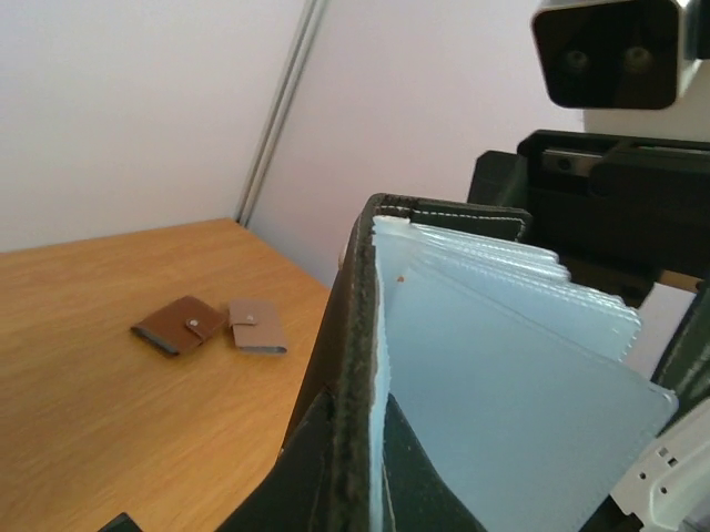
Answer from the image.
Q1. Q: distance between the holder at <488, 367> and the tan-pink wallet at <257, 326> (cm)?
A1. About 56.6 cm, straight-line.

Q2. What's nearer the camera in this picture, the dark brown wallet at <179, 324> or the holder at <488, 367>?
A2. Should be the holder.

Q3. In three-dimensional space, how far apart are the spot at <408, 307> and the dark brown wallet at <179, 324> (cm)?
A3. That's roughly 53.9 cm.

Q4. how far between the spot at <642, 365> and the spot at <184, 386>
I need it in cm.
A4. Looks like 67.0 cm.

